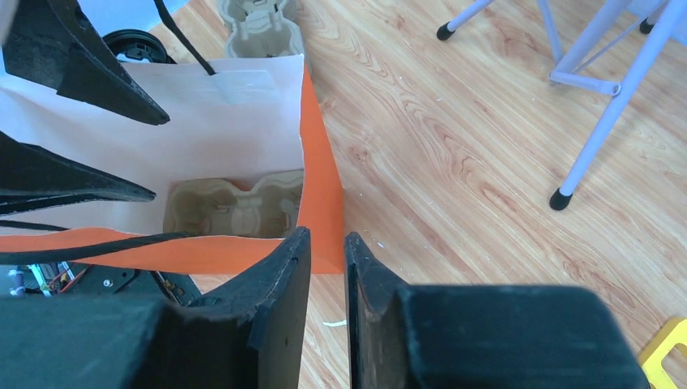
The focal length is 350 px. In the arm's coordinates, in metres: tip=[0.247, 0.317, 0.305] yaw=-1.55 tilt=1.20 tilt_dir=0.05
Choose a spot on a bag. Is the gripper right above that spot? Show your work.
Bag: pixel (244, 133)
Going straight down, the gripper lands at: (357, 283)
Offset right in the image ~ -0.091 m
Offset up in the image ~ 0.119 m
Image right, in the arm's axes = (cos(yaw), sin(yaw)) = (cos(-1.55), sin(-1.55)) = (0.021, -1.000)
Image up, in the arm's axes = (-sin(yaw), cos(yaw)) = (1.000, 0.021)
Move = offset right * image right + offset up * image up = -0.091 * (0.021, -1.000) + 0.119 * (1.000, 0.021) = (0.117, 0.093) m
Target = tip + move = (0.247, 0.317) + (0.117, 0.093) = (0.364, 0.410) m
Length of the move = sqrt(0.117**2 + 0.093**2) = 0.149 m
Lined up (within 0.02 m)? 0.149 >= 0.02, so no
